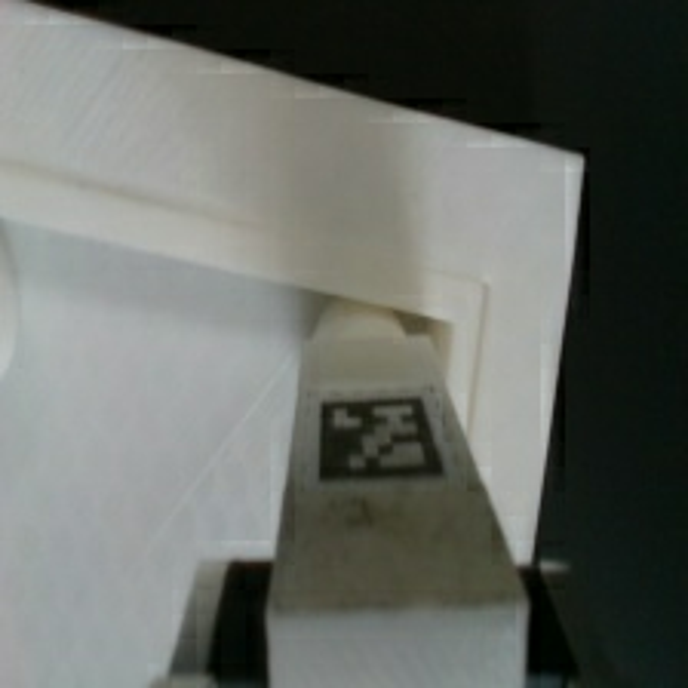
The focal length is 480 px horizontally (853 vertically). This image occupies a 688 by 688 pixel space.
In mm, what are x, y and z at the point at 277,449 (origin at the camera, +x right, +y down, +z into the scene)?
(-22, 19, 149)

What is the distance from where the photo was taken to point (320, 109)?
112 millimetres

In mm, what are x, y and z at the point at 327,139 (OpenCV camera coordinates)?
(-5, -26, 113)

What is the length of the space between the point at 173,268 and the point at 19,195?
0.125 feet

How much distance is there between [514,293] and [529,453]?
0.081ft

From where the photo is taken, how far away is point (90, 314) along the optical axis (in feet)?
0.458

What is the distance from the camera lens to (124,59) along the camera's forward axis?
0.355 ft

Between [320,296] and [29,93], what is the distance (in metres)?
0.076

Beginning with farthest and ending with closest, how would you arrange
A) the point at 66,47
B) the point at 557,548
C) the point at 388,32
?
1. the point at 557,548
2. the point at 388,32
3. the point at 66,47

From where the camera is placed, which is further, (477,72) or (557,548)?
(557,548)

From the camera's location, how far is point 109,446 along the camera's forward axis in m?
0.145

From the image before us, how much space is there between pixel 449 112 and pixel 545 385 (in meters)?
0.051

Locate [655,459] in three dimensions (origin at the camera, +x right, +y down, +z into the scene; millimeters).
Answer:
(101, 22, 160)

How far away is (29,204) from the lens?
0.370 ft

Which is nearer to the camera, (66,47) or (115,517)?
(66,47)

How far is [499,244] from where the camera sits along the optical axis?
0.119m

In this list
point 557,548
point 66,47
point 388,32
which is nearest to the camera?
point 66,47

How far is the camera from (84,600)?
0.151 m

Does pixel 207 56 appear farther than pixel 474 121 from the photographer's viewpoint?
No

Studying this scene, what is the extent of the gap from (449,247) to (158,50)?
72mm

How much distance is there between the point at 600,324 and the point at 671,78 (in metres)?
0.045

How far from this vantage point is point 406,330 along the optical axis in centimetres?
12.5

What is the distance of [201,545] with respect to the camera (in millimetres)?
152
